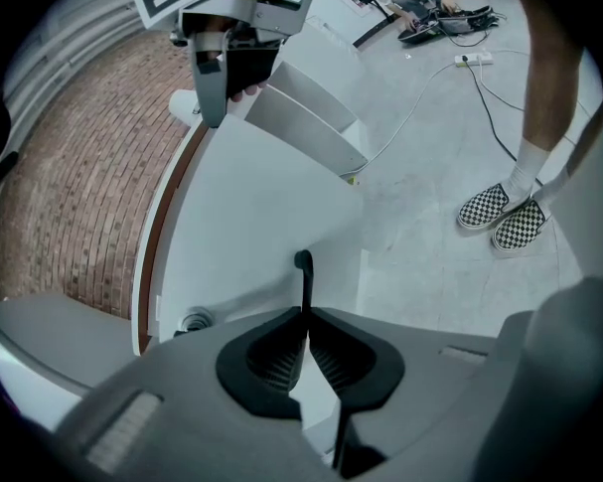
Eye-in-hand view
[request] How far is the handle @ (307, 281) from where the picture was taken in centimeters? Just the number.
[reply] 11
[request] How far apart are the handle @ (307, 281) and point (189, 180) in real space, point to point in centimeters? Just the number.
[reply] 36
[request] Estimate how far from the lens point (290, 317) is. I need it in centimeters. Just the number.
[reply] 9
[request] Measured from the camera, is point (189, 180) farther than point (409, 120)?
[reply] no
